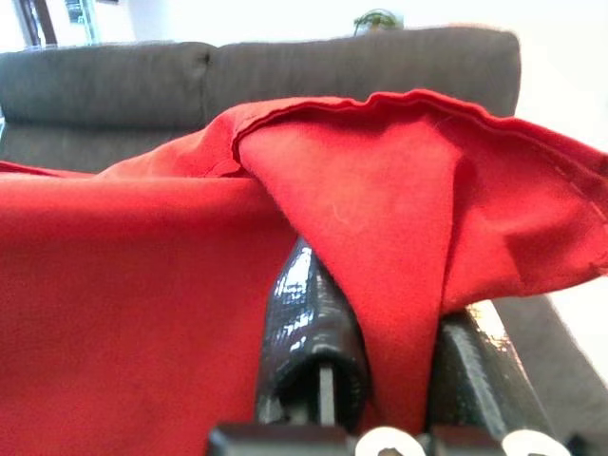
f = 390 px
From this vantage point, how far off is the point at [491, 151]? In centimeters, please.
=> 7 centimeters
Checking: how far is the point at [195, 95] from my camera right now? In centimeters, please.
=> 91 centimeters
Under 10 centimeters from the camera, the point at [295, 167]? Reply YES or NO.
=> YES
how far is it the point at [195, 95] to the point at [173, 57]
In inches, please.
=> 4 inches
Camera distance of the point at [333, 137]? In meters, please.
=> 0.07 meters
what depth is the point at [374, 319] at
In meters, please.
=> 0.05 meters
